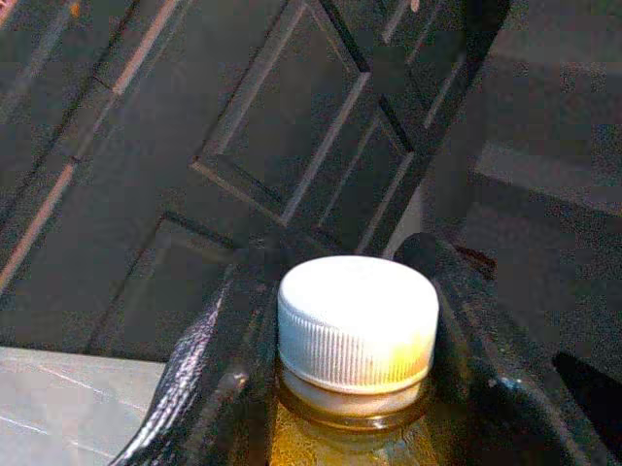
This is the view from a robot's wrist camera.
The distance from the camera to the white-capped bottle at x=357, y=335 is 58 millimetres.
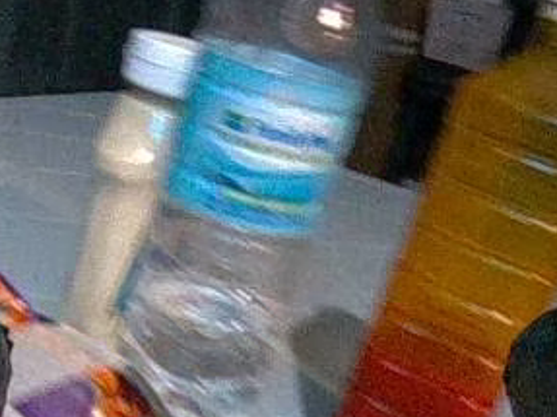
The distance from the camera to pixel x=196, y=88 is 249 millimetres.
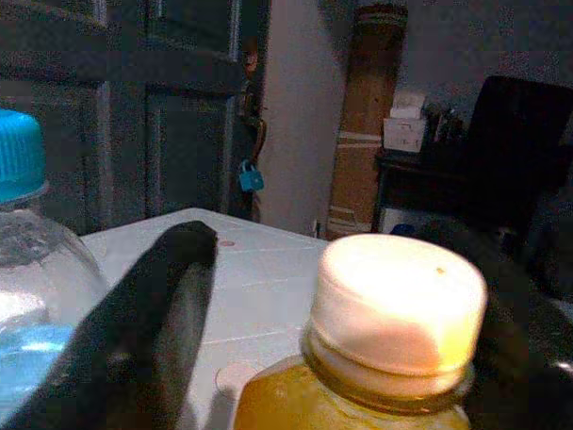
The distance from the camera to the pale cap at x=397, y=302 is 57 millimetres.
